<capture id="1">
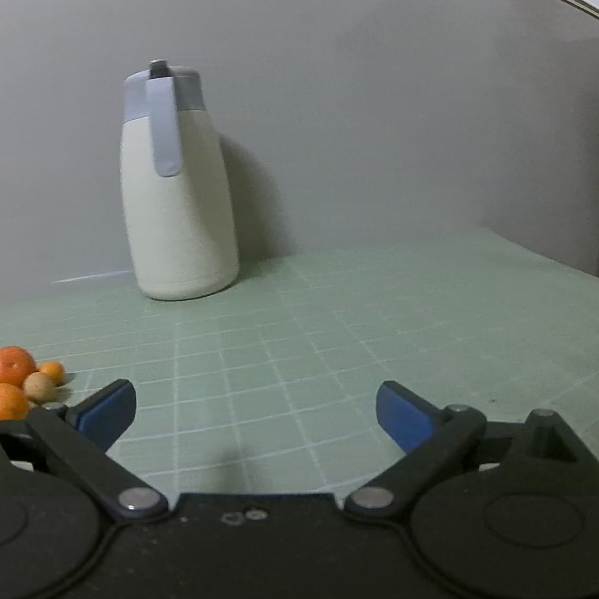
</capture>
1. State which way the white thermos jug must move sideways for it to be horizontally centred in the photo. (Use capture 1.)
right
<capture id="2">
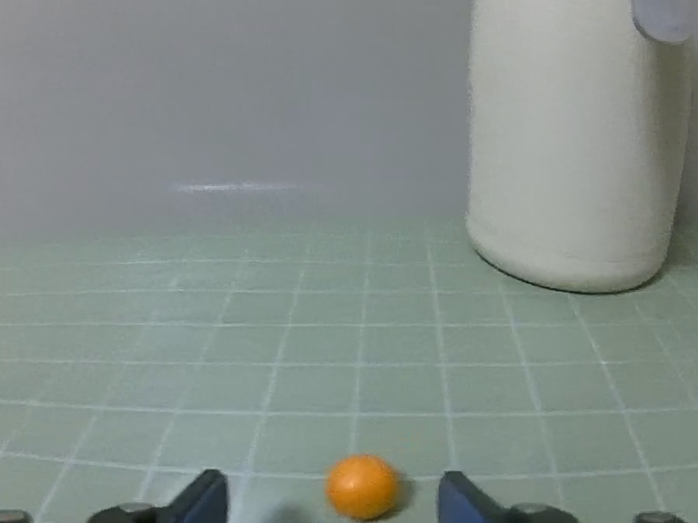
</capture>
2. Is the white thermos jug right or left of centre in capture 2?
right
